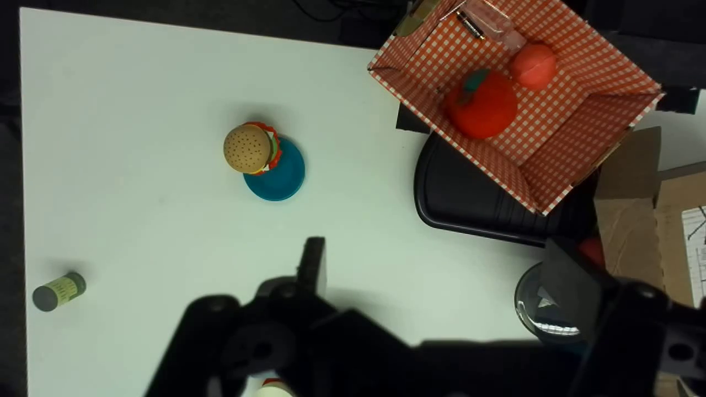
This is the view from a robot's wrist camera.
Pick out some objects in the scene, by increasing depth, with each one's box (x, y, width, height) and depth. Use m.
1. brown cardboard box: [595, 127, 111, 270]; 0.462 m
2. red plush tomato: [443, 69, 74, 70]; 0.475 m
3. red ball: [509, 44, 48, 46]; 0.484 m
4. red checkered box: [368, 0, 295, 215]; 0.522 m
5. toy hamburger: [223, 122, 59, 53]; 0.564 m
6. black plastic tray: [414, 133, 183, 113]; 0.605 m
7. blue plate: [244, 136, 61, 65]; 0.638 m
8. green cylindrical container: [33, 272, 53, 40]; 0.671 m

